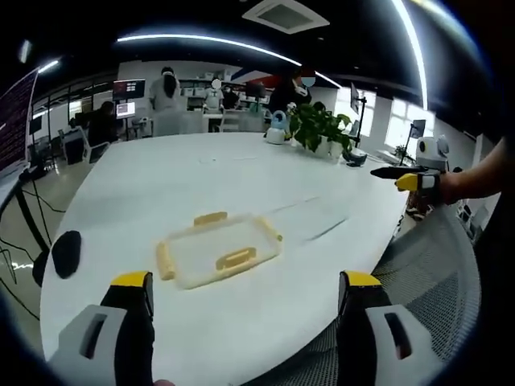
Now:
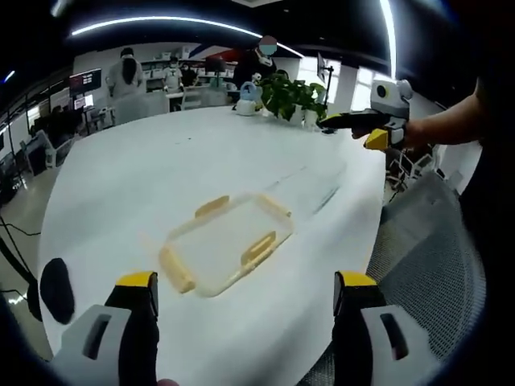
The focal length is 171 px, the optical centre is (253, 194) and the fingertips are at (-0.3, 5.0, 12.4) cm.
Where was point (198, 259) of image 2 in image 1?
[185, 258]
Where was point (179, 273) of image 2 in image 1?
[166, 264]
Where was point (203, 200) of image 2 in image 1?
[207, 214]
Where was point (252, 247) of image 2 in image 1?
[228, 255]
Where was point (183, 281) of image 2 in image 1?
[165, 270]
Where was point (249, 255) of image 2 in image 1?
[224, 262]
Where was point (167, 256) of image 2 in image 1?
[162, 249]
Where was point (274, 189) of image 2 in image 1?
[275, 214]
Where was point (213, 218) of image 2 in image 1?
[211, 230]
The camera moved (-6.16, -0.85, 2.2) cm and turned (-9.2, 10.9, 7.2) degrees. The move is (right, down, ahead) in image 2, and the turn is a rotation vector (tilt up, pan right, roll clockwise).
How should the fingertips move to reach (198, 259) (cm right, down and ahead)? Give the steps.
In image 1: (185, 258)
Lens distortion: large, but it mostly cancels out here
Corrected for the turn = (185, 258) rotated by (9.2, -10.9, -7.2) degrees = (156, 243)
Shift in x = 156 - 198 = -42 px
Pixels from centre = 156 - 253 = -97 px
Depth = (focal length * move right - pixels from centre * move ahead) / shift = (171 * (-6.16) - (-97) * 2.2) / (-42) = (-1053.36 - (-213.4)) / (-42) = -839.96 / (-42) = 20.0 cm
Right of the camera ≈ -7.0 cm
Down from the camera ≈ 8.3 cm
From the fingertips = (right, down, depth) - fingertips = (-7.0, 8.3, 20.0) - (-0.3, 5.0, 12.4) = (-6.7, 3.3, 7.6) cm
Between the fingers? no
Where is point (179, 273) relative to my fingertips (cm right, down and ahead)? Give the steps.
In image 1: (166, 264)
Lens distortion: too large to triangulate
Depth ≈ 16.4 cm
Right of the camera ≈ -8.2 cm
Down from the camera ≈ 8.9 cm
From the fingertips = (right, down, depth) - fingertips = (-8.2, 8.9, 16.4) - (-0.3, 5.0, 12.4) = (-7.9, 3.9, 4.0) cm
Between the fingers? no
